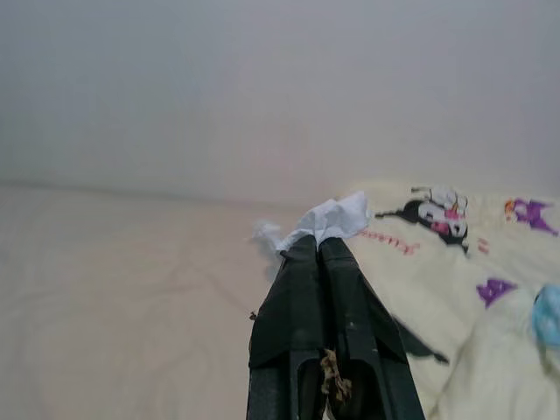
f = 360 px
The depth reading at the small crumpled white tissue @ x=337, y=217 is 116 mm.
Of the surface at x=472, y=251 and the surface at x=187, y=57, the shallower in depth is the surface at x=472, y=251.
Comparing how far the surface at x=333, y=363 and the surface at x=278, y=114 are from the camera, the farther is the surface at x=278, y=114.
